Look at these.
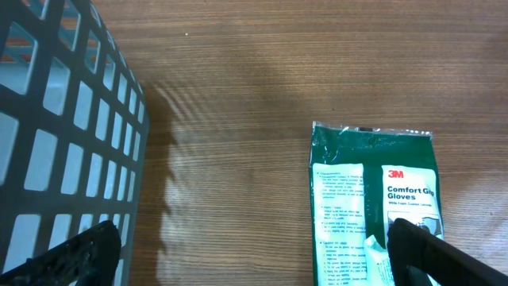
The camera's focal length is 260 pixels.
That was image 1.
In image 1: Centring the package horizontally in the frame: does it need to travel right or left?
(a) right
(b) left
b

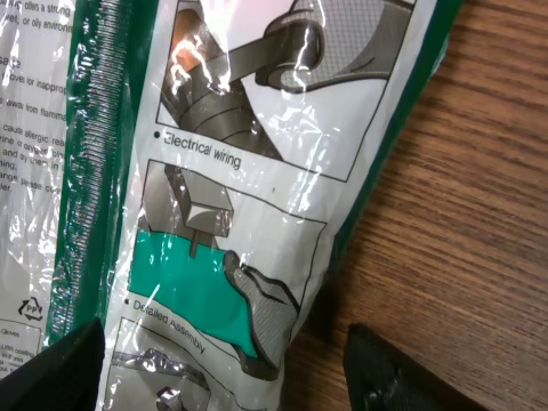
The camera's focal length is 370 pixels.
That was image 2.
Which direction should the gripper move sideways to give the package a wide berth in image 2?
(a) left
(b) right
b

